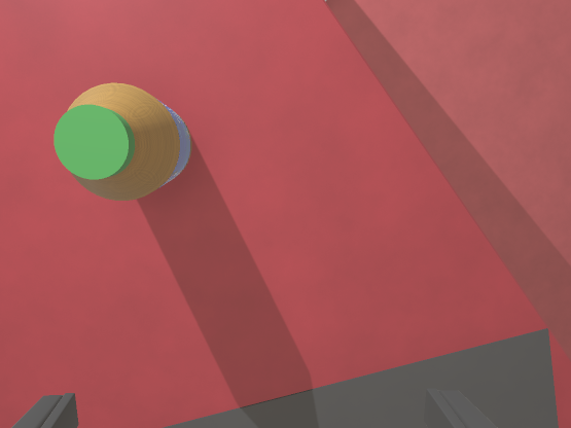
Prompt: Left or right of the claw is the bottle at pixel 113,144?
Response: Left

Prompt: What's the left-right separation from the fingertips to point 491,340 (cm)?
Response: Right by 21.5 cm

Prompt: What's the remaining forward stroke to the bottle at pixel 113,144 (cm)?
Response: 8.8 cm

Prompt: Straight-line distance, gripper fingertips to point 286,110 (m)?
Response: 0.264 m

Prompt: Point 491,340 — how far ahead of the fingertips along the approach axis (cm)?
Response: 25.5 cm

